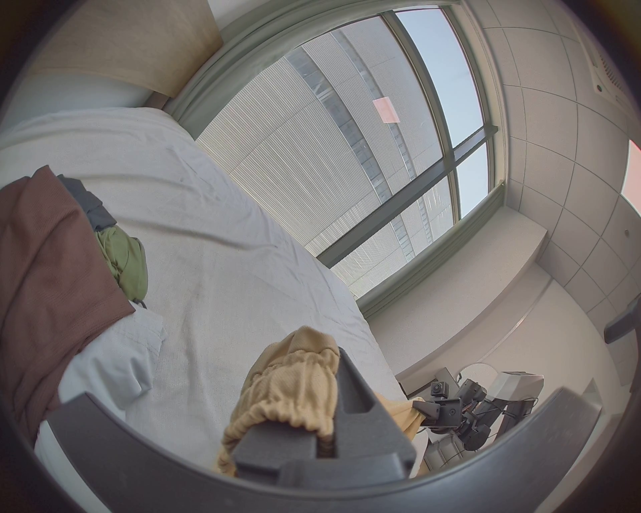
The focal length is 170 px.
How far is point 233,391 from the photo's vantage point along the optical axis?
0.712 feet

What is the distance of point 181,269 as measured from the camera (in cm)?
28.4

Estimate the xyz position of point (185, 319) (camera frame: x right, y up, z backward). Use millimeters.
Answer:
(-227, -104, -234)

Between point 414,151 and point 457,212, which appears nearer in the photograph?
point 414,151

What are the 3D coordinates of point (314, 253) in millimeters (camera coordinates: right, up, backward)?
(-54, 33, -1526)

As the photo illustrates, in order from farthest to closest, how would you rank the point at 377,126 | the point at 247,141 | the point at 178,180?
the point at 377,126
the point at 247,141
the point at 178,180

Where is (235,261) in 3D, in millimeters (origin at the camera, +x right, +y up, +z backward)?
(-242, -11, -459)

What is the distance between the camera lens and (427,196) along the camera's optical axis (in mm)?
1504

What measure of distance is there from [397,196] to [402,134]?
1.755 ft

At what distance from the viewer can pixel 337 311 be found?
926mm

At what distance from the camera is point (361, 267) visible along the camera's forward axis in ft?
5.61

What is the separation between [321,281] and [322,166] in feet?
2.54

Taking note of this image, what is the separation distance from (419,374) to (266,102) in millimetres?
3199

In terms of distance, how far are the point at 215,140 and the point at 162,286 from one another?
0.97 m

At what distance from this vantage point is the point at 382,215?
1.44 m

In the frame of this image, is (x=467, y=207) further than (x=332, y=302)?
Yes

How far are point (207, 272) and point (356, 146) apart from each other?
3.983 ft

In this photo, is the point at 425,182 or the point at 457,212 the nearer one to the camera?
the point at 425,182

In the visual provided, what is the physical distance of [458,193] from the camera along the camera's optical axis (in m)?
1.61

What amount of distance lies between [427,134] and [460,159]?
456mm

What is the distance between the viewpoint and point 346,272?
169.3 centimetres

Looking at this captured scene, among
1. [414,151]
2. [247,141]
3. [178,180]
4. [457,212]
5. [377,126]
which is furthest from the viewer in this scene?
[457,212]

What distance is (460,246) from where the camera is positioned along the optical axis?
6.101ft
